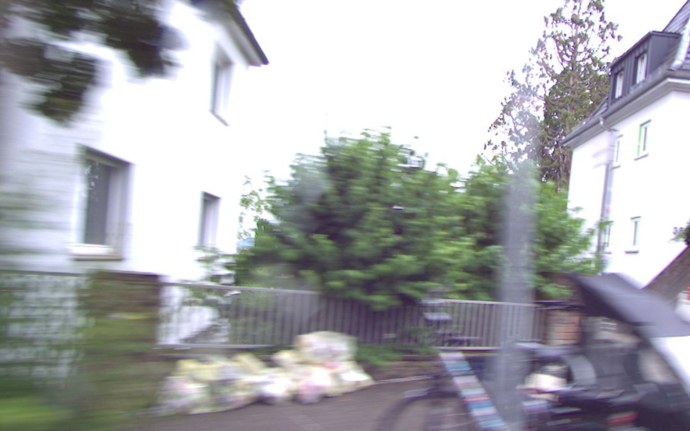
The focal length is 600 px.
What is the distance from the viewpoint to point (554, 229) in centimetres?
919

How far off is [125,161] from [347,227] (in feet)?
14.0

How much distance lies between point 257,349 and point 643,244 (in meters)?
15.5

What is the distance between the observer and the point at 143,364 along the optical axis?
5.56 m

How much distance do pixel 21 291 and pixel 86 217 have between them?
7.69 meters

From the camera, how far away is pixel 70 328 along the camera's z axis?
219 cm

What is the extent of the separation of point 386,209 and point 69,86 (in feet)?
12.0

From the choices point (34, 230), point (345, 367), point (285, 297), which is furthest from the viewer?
point (285, 297)

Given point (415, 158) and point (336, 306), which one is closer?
point (336, 306)

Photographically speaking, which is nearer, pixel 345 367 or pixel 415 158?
pixel 345 367

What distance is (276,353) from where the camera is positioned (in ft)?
20.1

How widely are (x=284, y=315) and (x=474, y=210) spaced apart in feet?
10.3

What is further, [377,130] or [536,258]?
[536,258]

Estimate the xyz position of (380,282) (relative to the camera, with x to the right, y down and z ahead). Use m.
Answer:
(0.41, 0.73, 6.81)

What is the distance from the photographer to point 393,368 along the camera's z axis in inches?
271

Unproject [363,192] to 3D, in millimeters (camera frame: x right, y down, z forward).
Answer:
(223, -252, 7041)

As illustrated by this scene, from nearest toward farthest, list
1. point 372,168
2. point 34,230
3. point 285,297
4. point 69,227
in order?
point 34,230 → point 285,297 → point 372,168 → point 69,227

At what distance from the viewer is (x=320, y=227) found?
723cm

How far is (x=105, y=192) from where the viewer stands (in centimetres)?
935

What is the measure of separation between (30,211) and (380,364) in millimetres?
5085

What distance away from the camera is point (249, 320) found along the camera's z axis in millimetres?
6218

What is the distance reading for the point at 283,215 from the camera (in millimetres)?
7064

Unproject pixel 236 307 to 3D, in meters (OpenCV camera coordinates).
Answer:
(-1.30, 1.07, 7.32)
